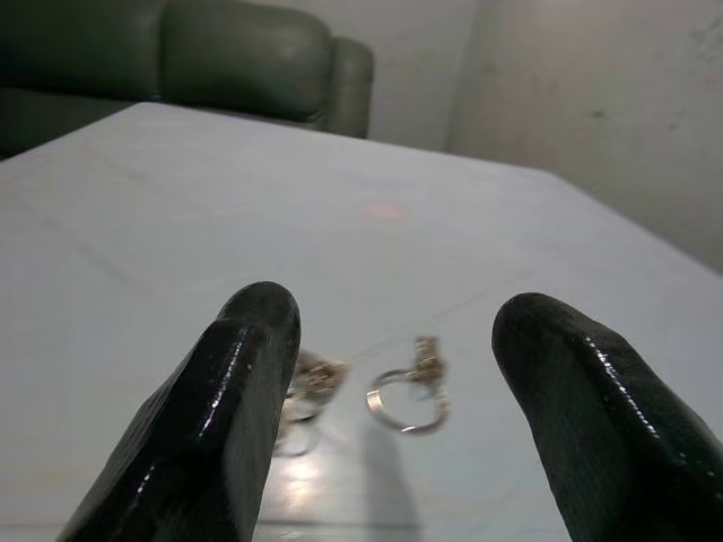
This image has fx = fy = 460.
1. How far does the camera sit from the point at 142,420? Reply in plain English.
The point at 142,420 sits about 61 millimetres away.
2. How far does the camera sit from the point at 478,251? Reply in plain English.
The point at 478,251 sits about 452 millimetres away.
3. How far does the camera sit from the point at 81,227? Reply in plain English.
The point at 81,227 sits about 350 millimetres away.
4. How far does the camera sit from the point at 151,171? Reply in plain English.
The point at 151,171 sits about 491 millimetres away.
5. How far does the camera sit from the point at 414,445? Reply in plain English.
The point at 414,445 sits about 220 millimetres away.
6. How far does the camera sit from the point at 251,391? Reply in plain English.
The point at 251,391 sits about 67 millimetres away.
